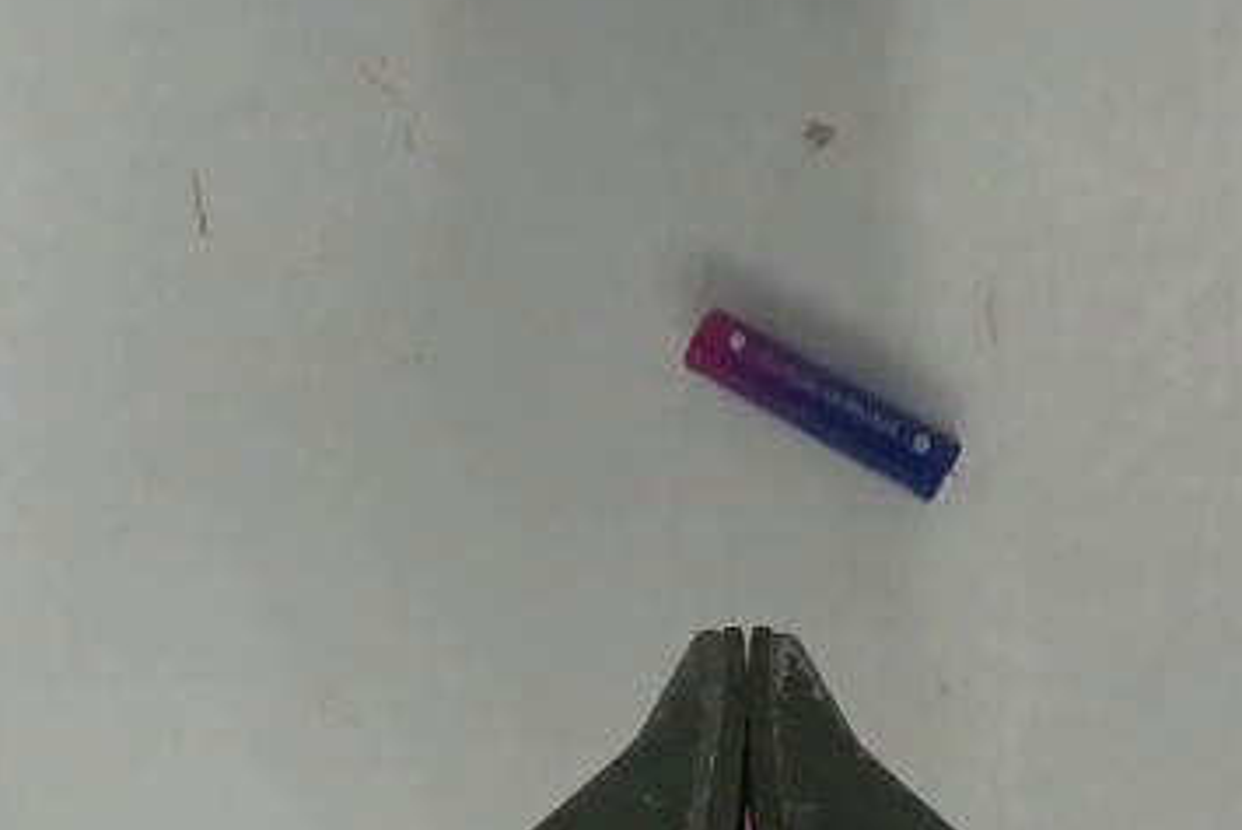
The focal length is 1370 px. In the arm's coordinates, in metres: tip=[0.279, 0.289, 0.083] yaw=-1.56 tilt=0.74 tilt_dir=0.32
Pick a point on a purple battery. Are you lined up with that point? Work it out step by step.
Purple battery: pixel (732, 355)
Where the gripper would land if lowered straight down: (872, 544)
Error right in the image ≈ -0.021 m
Error up in the image ≈ 0.029 m
Image right, in the arm's axes = (cos(yaw), sin(yaw)) = (cos(-1.56), sin(-1.56)) = (0.011, -1.000)
Image up, in the arm's axes = (-sin(yaw), cos(yaw)) = (1.000, 0.011)
Move = error right · image right + error up · image up = -0.021 · (0.011, -1.000) + 0.029 · (1.000, 0.011) = (0.029, 0.021) m
New position = tip + move = (0.279, 0.289) + (0.029, 0.021) = (0.308, 0.310) m
Distance to move = √(0.029² + 0.021²) = 0.036 m
Lined up (within 0.02 m)? 0.036 ≥ 0.02, so no
